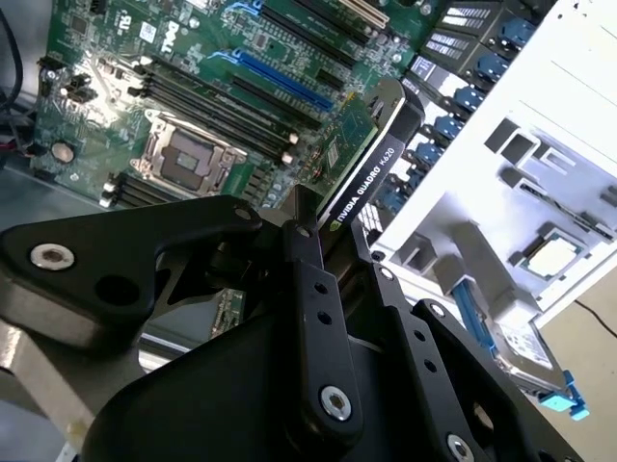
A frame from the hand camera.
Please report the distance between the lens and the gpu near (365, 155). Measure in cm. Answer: 12.7 cm from the camera.
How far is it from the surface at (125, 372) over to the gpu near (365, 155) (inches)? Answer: About 3.7 in apart.
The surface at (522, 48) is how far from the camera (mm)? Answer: Approximately 191 mm.
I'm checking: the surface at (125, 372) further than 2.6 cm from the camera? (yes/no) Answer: Yes.
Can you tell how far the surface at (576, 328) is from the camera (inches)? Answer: 31.2 in from the camera.
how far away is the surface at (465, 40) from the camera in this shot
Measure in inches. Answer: About 9.7 in.
